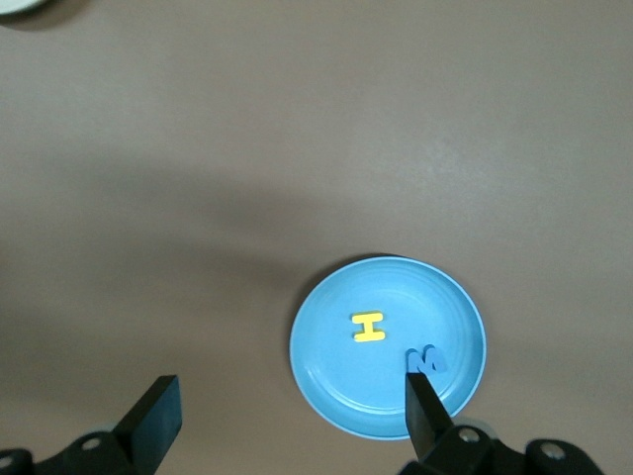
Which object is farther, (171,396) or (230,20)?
(230,20)

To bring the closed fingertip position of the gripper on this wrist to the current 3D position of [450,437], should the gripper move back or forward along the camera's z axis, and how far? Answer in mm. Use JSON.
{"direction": "back", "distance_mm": 60}

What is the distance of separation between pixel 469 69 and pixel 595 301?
27.0cm

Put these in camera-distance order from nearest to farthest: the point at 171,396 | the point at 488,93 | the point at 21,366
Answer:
1. the point at 171,396
2. the point at 488,93
3. the point at 21,366

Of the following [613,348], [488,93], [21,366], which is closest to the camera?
[488,93]

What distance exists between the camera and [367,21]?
368mm

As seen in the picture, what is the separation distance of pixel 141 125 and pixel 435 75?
0.301m

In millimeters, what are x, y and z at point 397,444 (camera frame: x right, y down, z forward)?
(88, 231, 427)

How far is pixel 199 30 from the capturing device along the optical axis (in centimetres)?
37.8

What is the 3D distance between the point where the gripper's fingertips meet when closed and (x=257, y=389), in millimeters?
290

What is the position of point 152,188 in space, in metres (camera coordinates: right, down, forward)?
(-0.175, -0.053, 0.402)

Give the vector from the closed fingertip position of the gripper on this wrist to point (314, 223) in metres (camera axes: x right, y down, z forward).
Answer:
(0.006, -0.076, 0.234)

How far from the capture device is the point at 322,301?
395 mm

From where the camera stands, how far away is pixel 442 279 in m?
0.380

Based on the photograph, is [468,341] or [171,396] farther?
[468,341]

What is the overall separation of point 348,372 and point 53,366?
339mm

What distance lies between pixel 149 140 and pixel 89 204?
98mm

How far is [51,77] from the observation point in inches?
15.46

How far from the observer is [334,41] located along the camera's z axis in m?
0.372

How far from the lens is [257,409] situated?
0.430m

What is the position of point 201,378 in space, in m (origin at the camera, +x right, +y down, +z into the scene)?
(-0.132, 0.157, 0.429)

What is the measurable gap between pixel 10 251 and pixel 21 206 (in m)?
0.054

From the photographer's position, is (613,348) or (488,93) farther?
(613,348)

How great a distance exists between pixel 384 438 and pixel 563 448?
0.345 meters

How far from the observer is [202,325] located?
420mm

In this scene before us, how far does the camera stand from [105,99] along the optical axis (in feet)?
1.288

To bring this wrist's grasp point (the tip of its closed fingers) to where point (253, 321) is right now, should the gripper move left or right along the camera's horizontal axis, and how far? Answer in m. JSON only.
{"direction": "left", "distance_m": 0.060}
